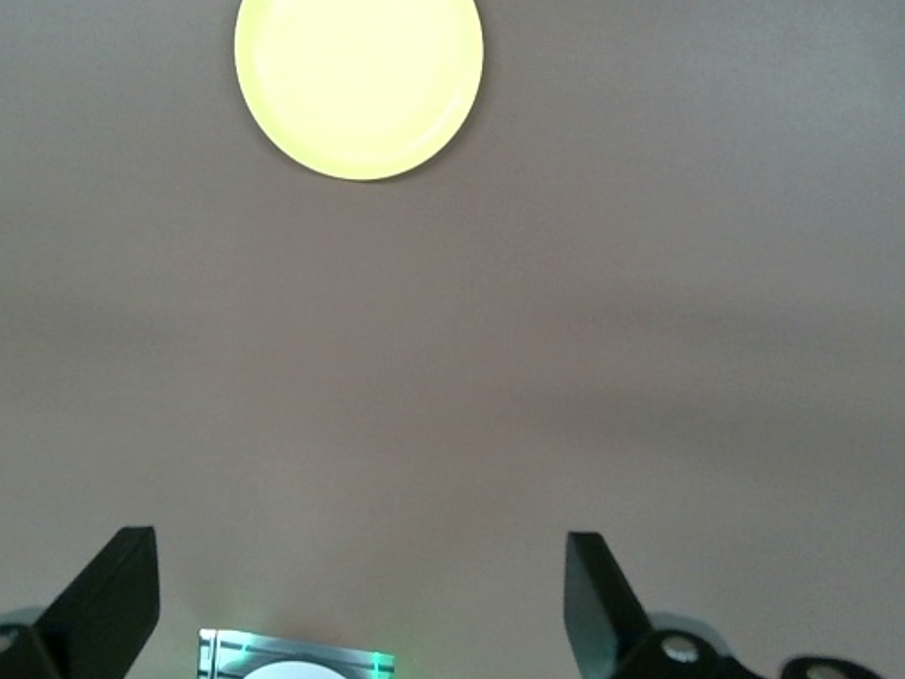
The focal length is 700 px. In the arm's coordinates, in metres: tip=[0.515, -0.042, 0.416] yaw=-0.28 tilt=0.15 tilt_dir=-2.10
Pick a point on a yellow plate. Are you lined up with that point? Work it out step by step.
Yellow plate: pixel (357, 25)
Where the gripper would land: (414, 238)
Error right in the image ≈ -0.041 m
Error up in the image ≈ 0.165 m
Image right, in the arm's axes = (cos(yaw), sin(yaw)) = (cos(-0.28), sin(-0.28)) = (0.961, -0.276)
Image up, in the arm's axes = (-sin(yaw), cos(yaw)) = (0.276, 0.961)
Move = error right · image right + error up · image up = -0.041 · (0.961, -0.276) + 0.165 · (0.276, 0.961) = (0.006, 0.170) m
Target = tip + move = (0.515, -0.042) + (0.006, 0.170) = (0.521, 0.128) m
Distance to move = √(0.006² + 0.170²) = 0.170 m
Lined up (within 0.02 m)? 0.170 ≥ 0.02, so no
